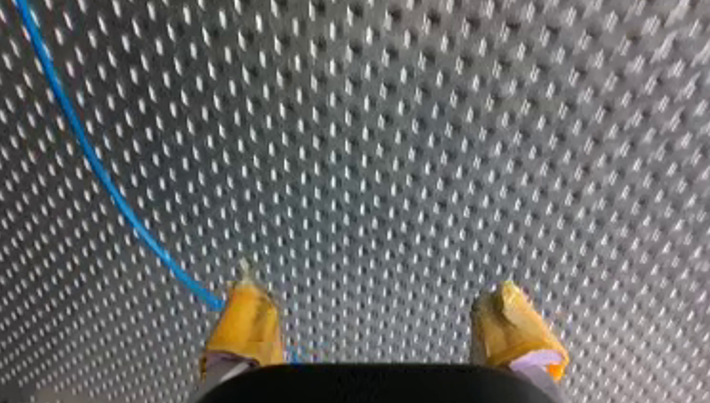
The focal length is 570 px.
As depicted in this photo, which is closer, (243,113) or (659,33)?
(659,33)

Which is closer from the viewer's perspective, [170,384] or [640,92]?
[640,92]

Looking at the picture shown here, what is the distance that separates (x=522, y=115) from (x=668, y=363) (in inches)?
10.24

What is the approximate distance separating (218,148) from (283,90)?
0.07m

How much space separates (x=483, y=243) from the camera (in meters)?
0.39

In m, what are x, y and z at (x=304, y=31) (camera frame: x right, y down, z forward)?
(-0.027, -0.092, 0.315)

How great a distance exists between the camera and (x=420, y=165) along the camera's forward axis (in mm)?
359

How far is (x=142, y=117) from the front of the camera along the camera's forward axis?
0.37 meters

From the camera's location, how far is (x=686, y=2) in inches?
10.78

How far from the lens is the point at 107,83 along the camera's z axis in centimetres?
35.6

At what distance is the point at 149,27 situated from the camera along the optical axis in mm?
327

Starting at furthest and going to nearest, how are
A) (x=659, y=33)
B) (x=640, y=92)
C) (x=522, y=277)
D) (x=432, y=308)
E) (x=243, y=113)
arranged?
(x=432, y=308)
(x=522, y=277)
(x=243, y=113)
(x=640, y=92)
(x=659, y=33)

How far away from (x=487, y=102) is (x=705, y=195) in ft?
0.48

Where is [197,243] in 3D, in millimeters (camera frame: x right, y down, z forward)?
(-119, 32, 436)

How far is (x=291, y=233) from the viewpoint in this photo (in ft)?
1.37

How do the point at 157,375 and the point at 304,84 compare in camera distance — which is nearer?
the point at 304,84

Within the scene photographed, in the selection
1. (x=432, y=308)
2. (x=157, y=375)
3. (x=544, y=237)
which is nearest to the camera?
(x=544, y=237)

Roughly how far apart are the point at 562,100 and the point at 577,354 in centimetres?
23.4

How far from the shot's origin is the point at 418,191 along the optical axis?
0.37 meters

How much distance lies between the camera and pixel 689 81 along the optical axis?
0.30 metres

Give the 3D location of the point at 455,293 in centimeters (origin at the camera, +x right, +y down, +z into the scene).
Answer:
(7.6, 6.9, 43.0)

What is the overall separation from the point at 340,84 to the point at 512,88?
96 mm

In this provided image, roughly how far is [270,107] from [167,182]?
10.6 centimetres
